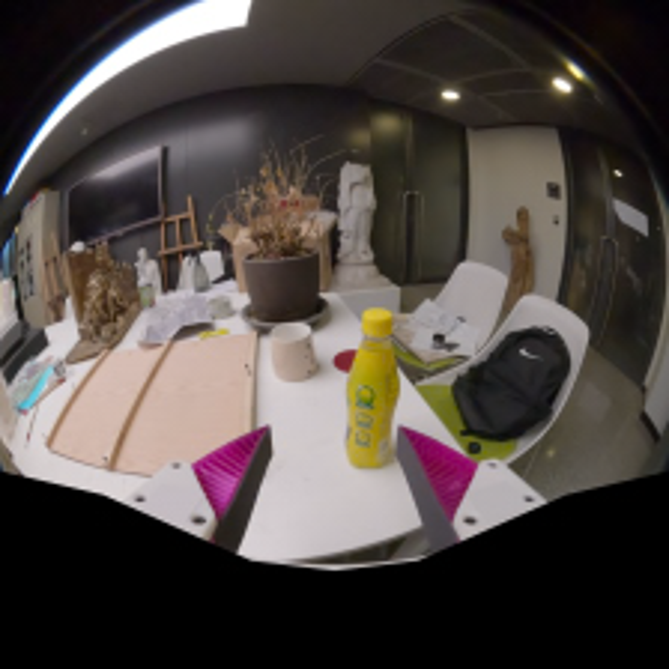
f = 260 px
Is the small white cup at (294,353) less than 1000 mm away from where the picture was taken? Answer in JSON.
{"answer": true}

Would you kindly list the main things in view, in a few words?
Bottle, cup, potted plant, statues, wooden board, backpack, chairs, table.

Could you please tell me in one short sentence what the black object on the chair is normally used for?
It is a backpack, normally used for carrying personal belongings.

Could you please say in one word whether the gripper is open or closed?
Open

